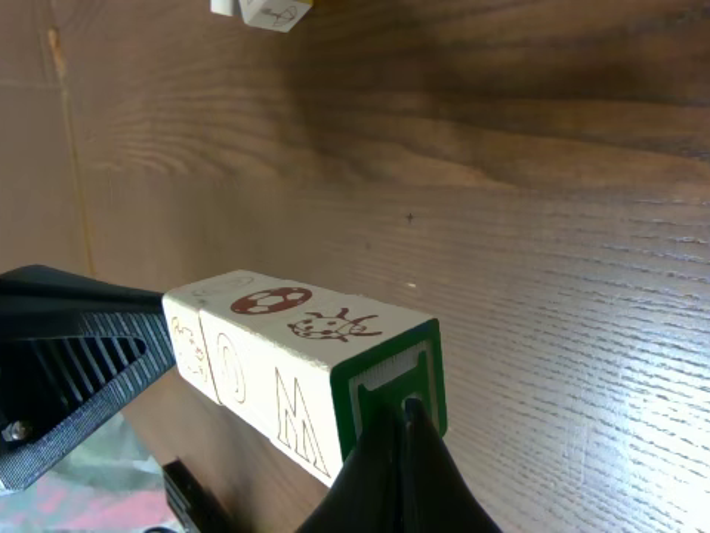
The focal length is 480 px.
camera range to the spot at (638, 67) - 15 cm
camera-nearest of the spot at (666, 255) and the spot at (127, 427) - the spot at (666, 255)
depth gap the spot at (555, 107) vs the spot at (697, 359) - 2 cm
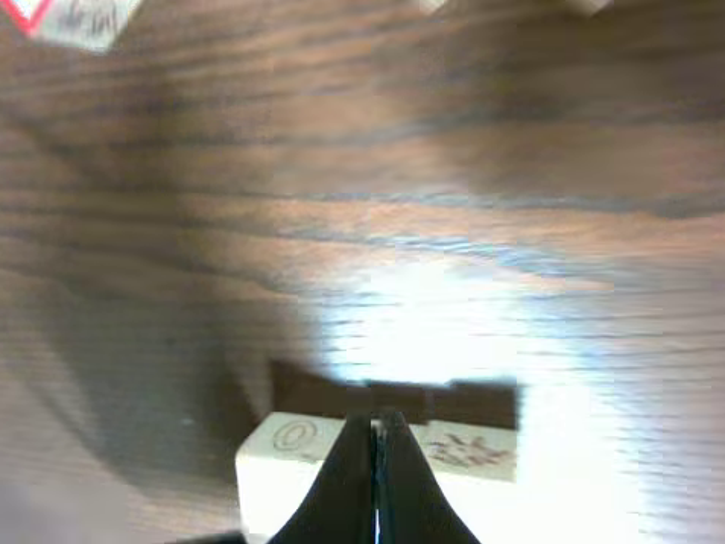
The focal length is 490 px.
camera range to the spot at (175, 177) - 18 cm
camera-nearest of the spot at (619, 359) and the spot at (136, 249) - the spot at (619, 359)
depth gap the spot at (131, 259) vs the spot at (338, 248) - 3 cm
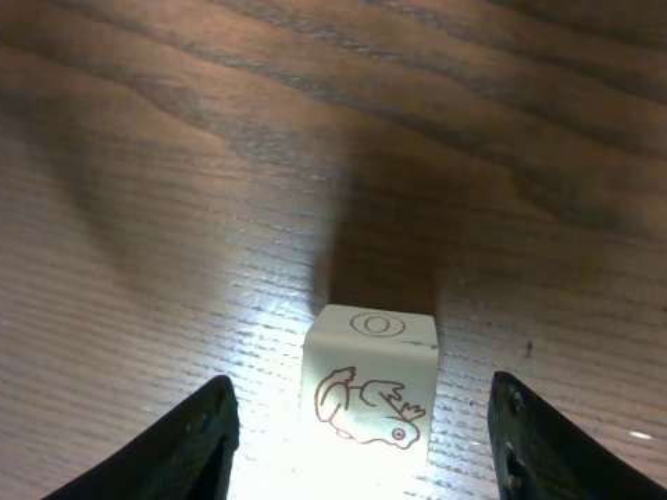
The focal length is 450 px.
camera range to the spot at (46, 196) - 14 cm
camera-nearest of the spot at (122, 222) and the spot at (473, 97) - the spot at (473, 97)
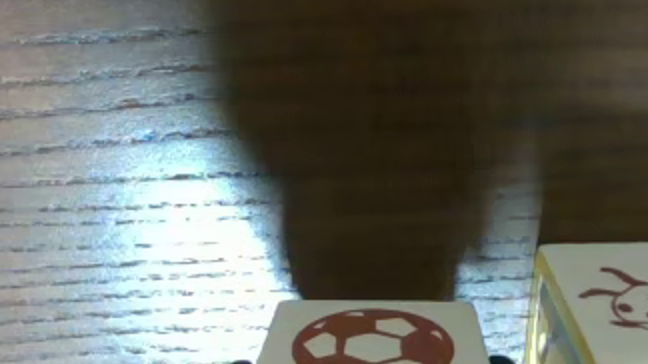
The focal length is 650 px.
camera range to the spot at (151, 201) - 11 cm
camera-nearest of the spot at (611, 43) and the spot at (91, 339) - the spot at (611, 43)
